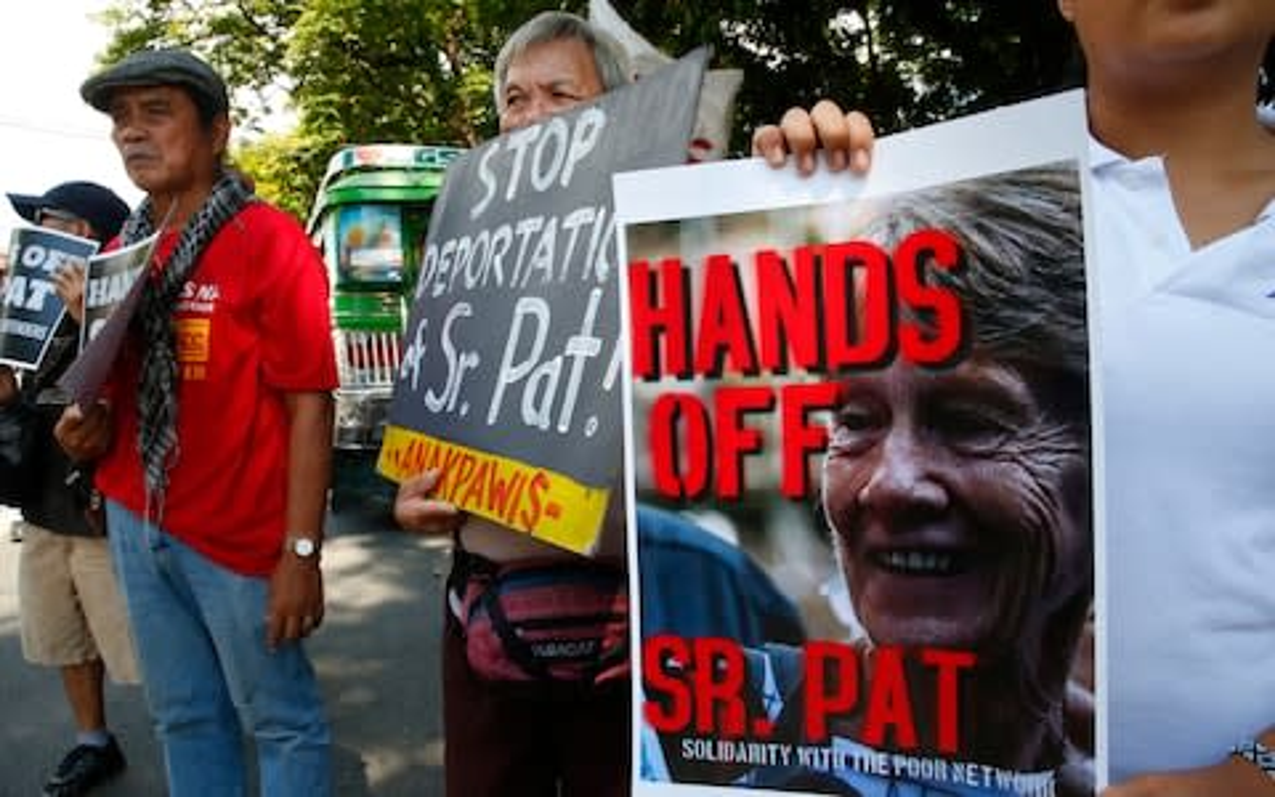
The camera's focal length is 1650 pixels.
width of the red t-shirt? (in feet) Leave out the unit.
1.4
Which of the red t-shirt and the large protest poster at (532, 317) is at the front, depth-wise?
large protest poster
